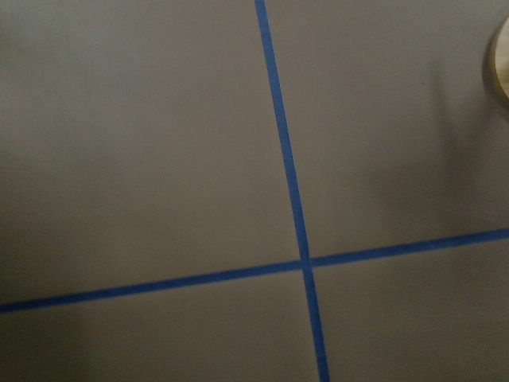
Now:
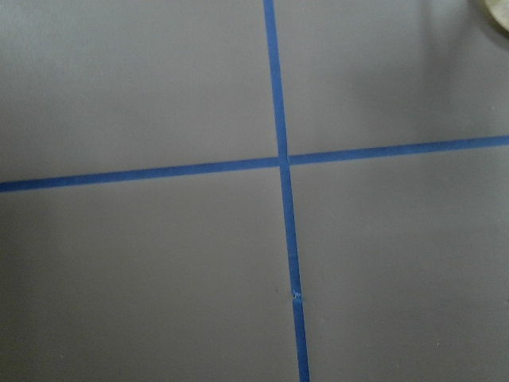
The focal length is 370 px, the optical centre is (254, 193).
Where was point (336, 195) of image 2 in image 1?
[362, 295]
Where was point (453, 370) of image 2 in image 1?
out of view
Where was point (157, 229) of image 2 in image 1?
[188, 336]
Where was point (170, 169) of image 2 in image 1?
[196, 278]
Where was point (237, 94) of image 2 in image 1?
[255, 201]
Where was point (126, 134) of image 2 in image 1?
[153, 247]
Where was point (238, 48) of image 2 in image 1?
[254, 157]
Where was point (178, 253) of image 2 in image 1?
[209, 359]
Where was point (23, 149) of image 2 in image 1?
[60, 265]
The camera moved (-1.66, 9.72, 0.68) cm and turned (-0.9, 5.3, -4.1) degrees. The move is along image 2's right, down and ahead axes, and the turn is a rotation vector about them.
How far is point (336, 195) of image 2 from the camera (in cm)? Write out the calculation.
In image 1: (362, 295)
Lens distortion: small
Without the rotation = (362, 295) rotated by (0.9, -5.3, 4.1) degrees = (318, 293)
Shift in y = 293 - 195 = 98 px
Pixels from centre = 293 - 193 = 100 px
Depth = (focal length · move down - pixels from centre · move ahead) / shift = (370 · 9.72 - 100 · 0.68) / 98 = (3596.4 - 68) / 98 = 3528.4 / 98 = 36.0 cm
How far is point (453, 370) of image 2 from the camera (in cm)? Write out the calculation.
In image 1: out of view, so can't triangulate
Depth ≈ 36.3 cm
